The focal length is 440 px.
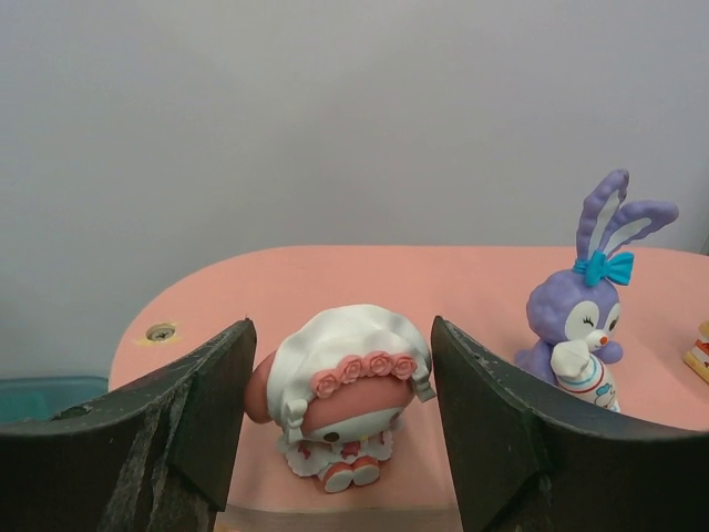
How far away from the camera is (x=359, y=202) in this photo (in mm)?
512

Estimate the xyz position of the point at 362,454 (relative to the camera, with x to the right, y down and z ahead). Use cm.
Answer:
(0.3, 5.8, 13.5)

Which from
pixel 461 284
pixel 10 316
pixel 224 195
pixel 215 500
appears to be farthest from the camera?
pixel 10 316

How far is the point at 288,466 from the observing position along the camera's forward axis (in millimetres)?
149

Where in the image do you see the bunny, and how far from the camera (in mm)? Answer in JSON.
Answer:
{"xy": [582, 321], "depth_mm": 153}

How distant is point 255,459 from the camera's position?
0.151m

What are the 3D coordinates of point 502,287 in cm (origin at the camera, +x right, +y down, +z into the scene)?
(8.6, 1.0, 25.2)

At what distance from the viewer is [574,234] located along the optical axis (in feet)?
1.853

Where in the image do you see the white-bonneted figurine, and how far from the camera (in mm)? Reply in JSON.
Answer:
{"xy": [350, 387], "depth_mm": 115}

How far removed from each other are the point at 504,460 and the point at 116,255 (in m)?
0.533

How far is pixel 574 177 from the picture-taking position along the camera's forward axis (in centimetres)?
52.3

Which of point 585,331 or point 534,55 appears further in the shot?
point 534,55

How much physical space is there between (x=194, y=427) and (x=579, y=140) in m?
0.536

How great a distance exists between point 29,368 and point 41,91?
0.372 m

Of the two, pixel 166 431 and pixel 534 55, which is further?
pixel 534 55

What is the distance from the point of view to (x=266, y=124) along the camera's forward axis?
0.456 m

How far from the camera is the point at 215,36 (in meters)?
0.409

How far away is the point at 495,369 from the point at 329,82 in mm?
408

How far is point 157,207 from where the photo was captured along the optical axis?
0.488 meters
